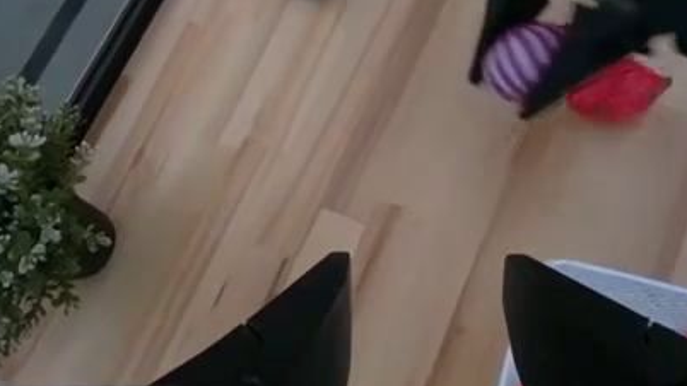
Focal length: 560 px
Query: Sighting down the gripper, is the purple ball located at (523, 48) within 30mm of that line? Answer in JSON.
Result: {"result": false}
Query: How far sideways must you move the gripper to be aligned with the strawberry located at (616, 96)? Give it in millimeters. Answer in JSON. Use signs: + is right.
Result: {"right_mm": 169}
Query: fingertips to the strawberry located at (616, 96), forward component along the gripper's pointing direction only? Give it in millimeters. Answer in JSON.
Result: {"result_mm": 322}
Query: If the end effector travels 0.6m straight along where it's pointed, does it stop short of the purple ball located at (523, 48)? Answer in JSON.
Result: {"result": false}
